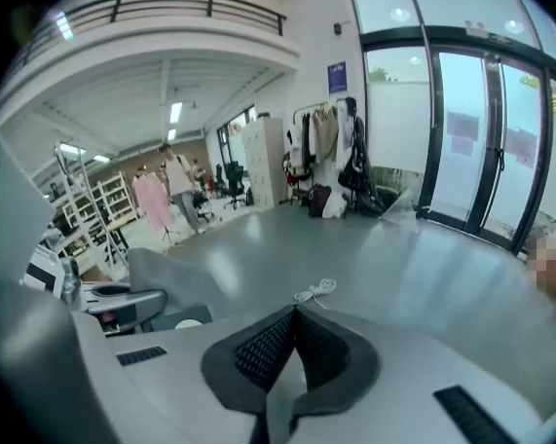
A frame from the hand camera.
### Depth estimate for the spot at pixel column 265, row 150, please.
The spot at pixel column 265, row 150 sits about 267.0 cm away.

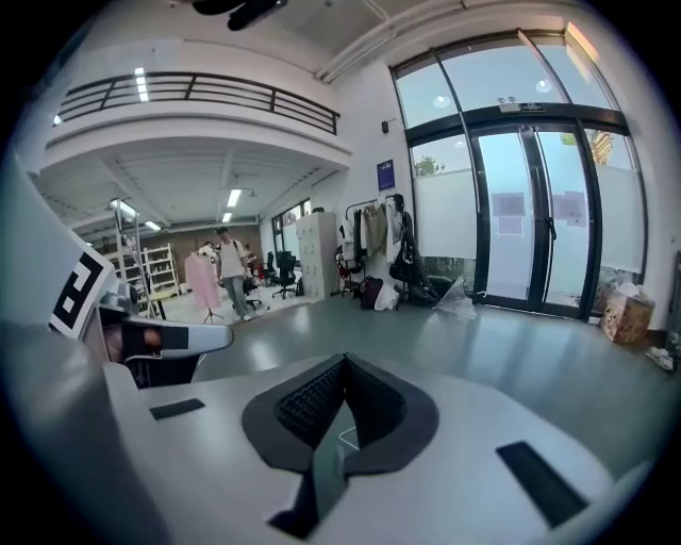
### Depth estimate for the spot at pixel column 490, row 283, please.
The spot at pixel column 490, row 283 sits about 174.1 cm away.

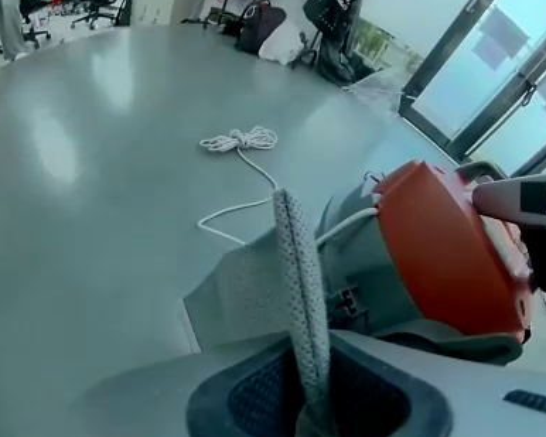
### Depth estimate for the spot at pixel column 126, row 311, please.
The spot at pixel column 126, row 311 sits about 35.7 cm away.

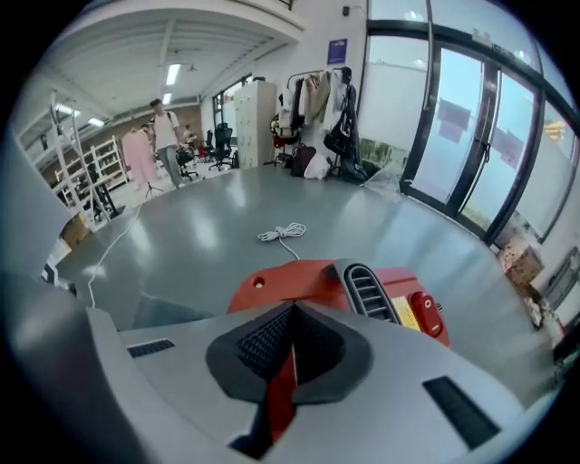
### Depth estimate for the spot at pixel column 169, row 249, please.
The spot at pixel column 169, row 249 sits about 64.7 cm away.

